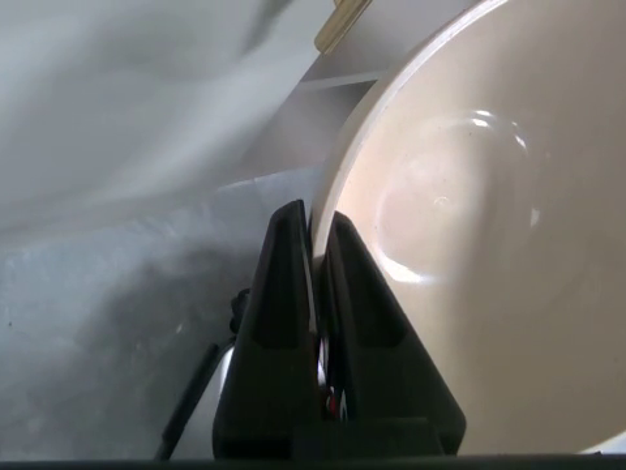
Query: Please report the distance between the lens and the point at column 236, row 43. Answer in mm. A rough figure will do.
Result: Approximately 210 mm.
Query: What depth would a depth sensor at the camera report for the point at column 21, row 449 (mm)? A rough figure will do.
Result: Approximately 572 mm.
Query: Ranking the point at column 154, row 307 and the point at column 134, row 197 by distance from the camera, which comes out farther?
Result: The point at column 154, row 307.
Query: What's the length of the vector from the point at column 78, row 89 to the point at column 178, row 109 (mm)? A rough figure will do.
Result: Approximately 70 mm.
Query: closer one? the point at column 178, row 109 / the point at column 3, row 303
Result: The point at column 178, row 109.
Query: Does the gap between the lens and the point at column 78, row 89 exceed 90 mm?
Result: Yes.
